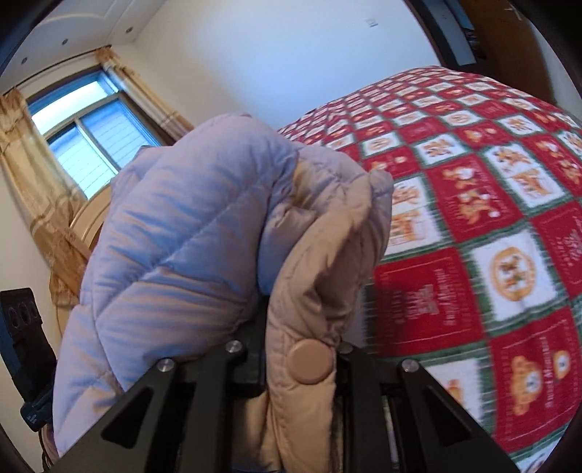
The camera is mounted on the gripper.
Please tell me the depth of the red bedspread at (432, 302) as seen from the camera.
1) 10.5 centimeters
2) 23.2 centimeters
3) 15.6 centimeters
3

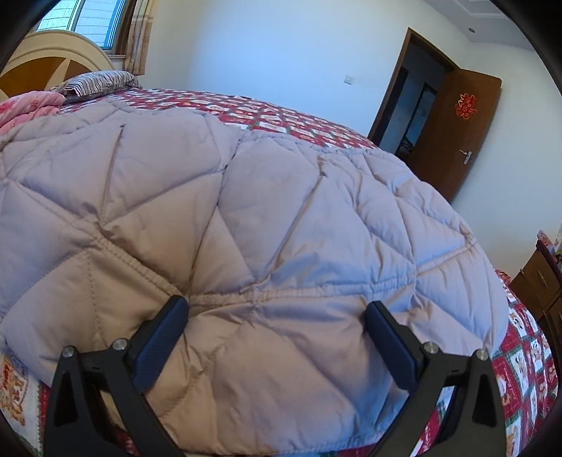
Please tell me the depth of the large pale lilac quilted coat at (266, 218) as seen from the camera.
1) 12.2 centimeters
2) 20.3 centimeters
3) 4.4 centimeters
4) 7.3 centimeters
1

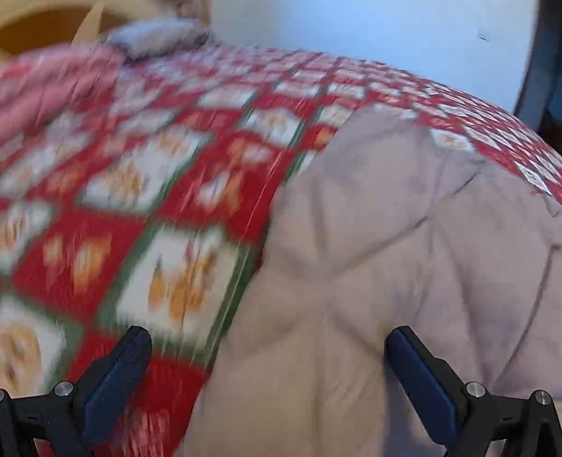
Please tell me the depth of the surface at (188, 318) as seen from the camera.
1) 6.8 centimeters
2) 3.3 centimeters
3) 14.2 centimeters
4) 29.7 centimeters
3

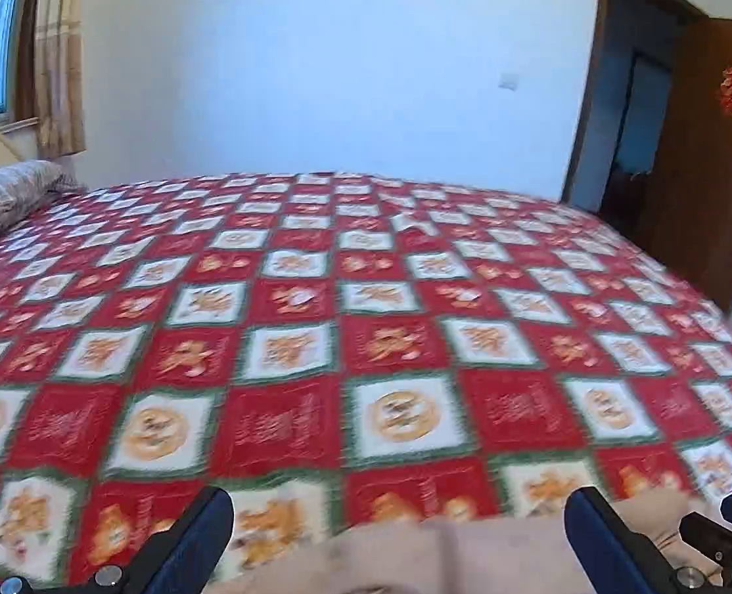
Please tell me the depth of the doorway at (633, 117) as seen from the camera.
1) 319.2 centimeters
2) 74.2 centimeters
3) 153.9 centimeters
1

